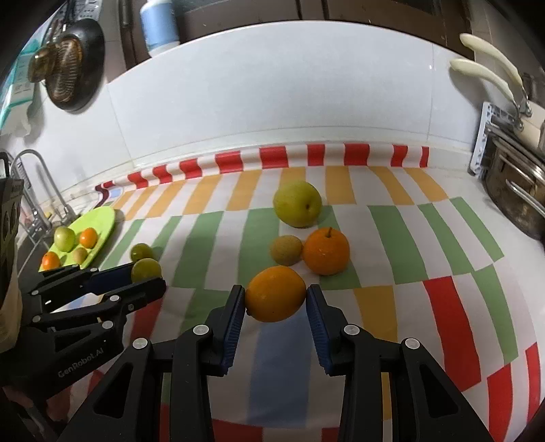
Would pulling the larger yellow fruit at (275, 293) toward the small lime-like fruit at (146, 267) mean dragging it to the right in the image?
No

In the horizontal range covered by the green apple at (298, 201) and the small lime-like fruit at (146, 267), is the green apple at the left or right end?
Right

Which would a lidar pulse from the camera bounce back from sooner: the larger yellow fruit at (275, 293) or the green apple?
The larger yellow fruit

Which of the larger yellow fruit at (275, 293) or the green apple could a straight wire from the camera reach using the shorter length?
The larger yellow fruit

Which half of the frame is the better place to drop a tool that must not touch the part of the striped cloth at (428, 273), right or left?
Left

